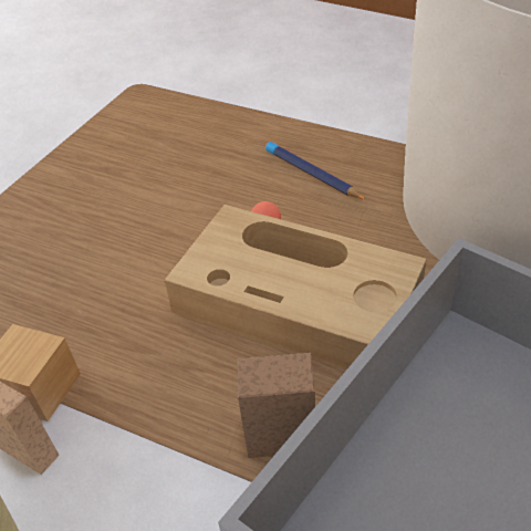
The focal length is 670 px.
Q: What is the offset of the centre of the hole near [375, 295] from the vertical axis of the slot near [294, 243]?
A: Approximately 7.7 centimetres.
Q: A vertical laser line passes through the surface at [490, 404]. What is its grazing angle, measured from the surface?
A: Approximately 90 degrees.
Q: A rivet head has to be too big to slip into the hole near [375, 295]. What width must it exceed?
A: Approximately 3.0 centimetres.
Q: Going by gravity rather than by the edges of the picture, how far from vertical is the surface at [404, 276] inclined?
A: Approximately 90 degrees.
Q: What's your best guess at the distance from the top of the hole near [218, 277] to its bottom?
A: Approximately 1.0 centimetres.
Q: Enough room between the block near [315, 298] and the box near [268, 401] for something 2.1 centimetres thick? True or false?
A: True.
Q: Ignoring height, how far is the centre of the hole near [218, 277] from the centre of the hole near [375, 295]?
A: Approximately 11.0 centimetres.
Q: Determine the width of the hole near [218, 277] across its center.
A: Approximately 1.6 centimetres.
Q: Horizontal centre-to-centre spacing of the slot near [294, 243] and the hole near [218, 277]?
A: Approximately 6.2 centimetres.
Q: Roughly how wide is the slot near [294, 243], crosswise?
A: Approximately 3.0 centimetres.
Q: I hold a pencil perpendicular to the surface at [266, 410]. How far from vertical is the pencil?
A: Approximately 90 degrees.
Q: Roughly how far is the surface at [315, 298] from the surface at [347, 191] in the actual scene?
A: Approximately 15.4 centimetres.
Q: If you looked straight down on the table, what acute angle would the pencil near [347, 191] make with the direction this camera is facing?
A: Approximately 40 degrees.
